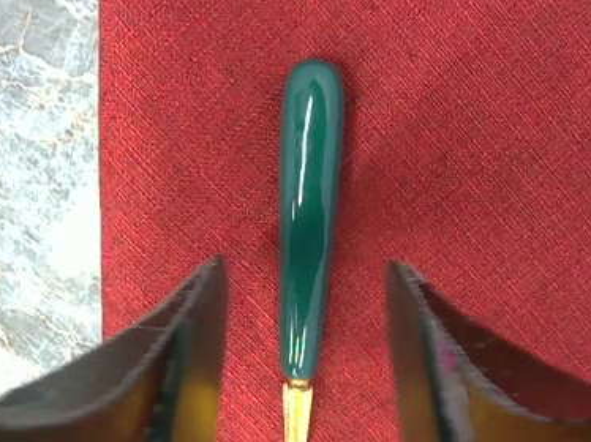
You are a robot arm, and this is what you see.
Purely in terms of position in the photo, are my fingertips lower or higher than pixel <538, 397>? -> higher
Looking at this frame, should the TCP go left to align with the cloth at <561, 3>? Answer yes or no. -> no
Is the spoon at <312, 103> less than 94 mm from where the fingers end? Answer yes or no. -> yes
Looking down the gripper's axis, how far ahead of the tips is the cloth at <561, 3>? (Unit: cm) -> around 5.0 cm
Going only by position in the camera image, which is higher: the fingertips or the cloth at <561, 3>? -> the cloth at <561, 3>
